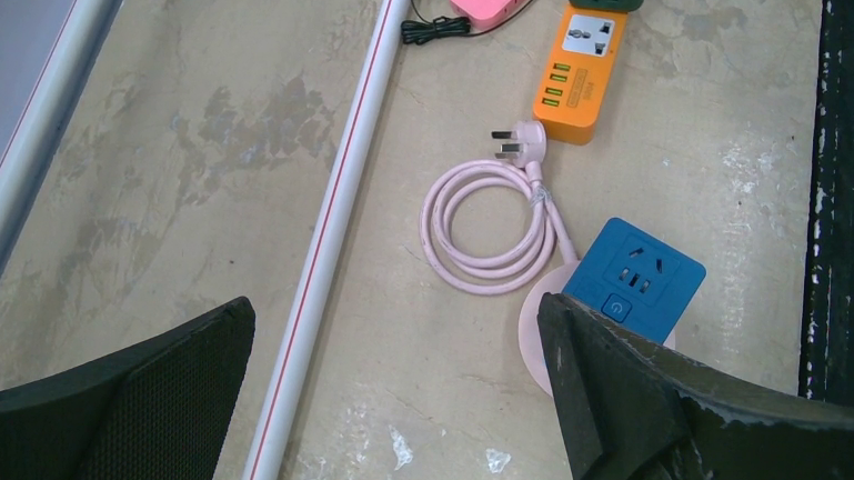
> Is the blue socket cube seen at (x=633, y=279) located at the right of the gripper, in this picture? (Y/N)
Y
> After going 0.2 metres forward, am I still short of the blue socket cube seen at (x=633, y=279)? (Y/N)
N
